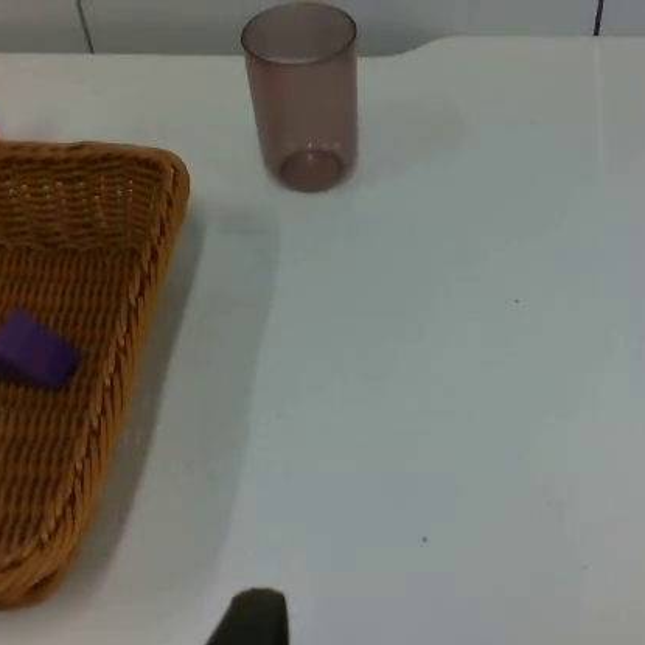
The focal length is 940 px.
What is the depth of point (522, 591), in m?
0.42
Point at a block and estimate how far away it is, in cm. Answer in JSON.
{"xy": [22, 350], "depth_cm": 49.4}
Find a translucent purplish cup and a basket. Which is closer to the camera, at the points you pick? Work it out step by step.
Translucent purplish cup: at (302, 94), depth ≈ 55.8 cm
Basket: at (131, 358), depth ≈ 45.7 cm
Comparison: 45.7 < 55.8
Closer to the camera: basket
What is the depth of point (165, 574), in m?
0.44
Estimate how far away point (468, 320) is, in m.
0.54
